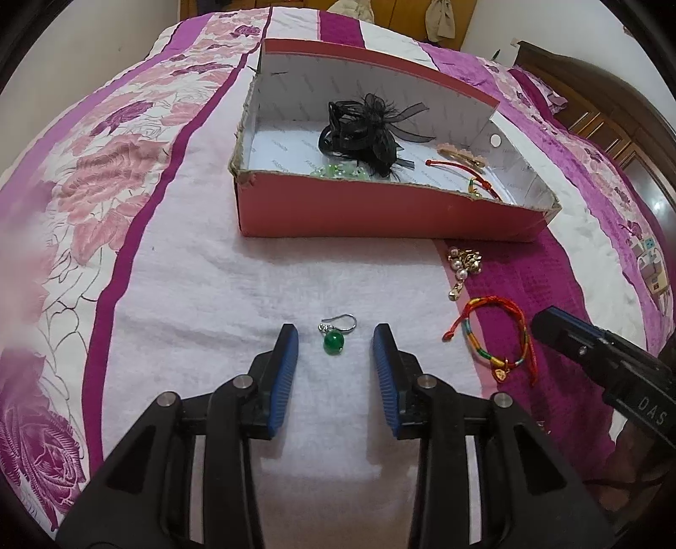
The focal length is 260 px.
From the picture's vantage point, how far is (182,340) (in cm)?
10.3

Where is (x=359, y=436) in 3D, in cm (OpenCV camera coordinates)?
(1.1, 7.3, 9.5)

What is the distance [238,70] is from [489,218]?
0.426 metres

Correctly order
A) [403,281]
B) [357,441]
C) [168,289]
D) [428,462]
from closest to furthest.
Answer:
[428,462]
[357,441]
[168,289]
[403,281]

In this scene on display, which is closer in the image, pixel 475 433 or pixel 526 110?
pixel 475 433

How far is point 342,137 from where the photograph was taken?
18.1 cm

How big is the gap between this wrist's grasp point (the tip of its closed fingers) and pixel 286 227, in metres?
0.064

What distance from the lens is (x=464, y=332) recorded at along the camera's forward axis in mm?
132

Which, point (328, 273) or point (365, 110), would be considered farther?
point (365, 110)

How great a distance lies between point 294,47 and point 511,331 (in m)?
0.280

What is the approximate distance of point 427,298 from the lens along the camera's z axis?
0.141 meters

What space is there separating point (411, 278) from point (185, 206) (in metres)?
0.151

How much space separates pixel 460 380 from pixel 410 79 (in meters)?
0.265

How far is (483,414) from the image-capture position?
0.064 m

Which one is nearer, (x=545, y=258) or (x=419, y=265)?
(x=419, y=265)

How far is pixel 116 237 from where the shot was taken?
0.124m

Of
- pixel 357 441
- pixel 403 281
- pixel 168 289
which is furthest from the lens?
pixel 403 281

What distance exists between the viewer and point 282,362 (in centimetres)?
9.0

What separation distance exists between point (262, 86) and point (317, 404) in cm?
25.4

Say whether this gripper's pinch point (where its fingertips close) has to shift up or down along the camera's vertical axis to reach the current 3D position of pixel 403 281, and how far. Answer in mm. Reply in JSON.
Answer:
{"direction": "up", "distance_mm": 28}

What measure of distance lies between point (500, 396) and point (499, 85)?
4.719ft

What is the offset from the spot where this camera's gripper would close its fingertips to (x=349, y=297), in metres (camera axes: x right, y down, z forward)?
(0.008, -0.020, 0.003)

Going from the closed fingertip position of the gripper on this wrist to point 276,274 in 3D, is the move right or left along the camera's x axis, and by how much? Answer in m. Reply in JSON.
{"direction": "left", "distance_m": 0.030}

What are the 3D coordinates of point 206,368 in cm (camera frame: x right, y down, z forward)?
(-5.6, 4.4, 9.9)

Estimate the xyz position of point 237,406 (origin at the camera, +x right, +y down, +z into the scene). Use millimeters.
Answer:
(-29, 41, 66)

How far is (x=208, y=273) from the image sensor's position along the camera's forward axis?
12.5 cm

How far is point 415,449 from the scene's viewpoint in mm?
94
